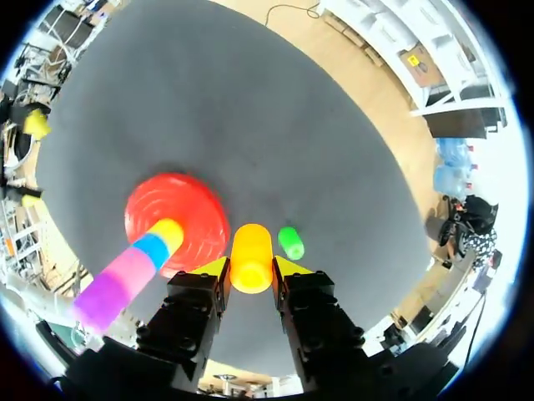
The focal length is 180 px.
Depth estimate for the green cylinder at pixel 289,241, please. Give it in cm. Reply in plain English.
From the viewpoint of this photo, the green cylinder at pixel 289,241 is 22 cm away.
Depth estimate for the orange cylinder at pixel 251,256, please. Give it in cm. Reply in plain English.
From the viewpoint of this photo, the orange cylinder at pixel 251,256 is 10 cm away.
